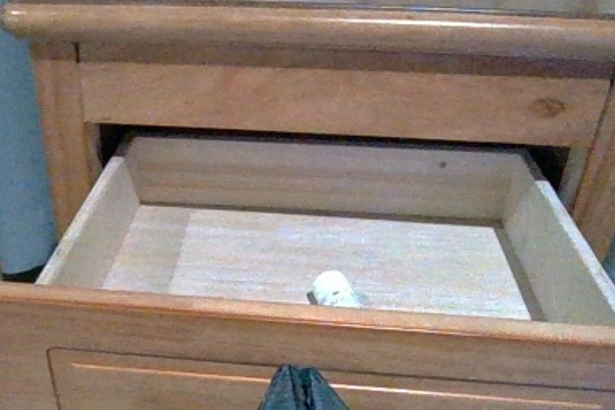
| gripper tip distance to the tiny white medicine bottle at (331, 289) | 38.2 centimeters |
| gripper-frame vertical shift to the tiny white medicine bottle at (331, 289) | down 19.2 centimeters |
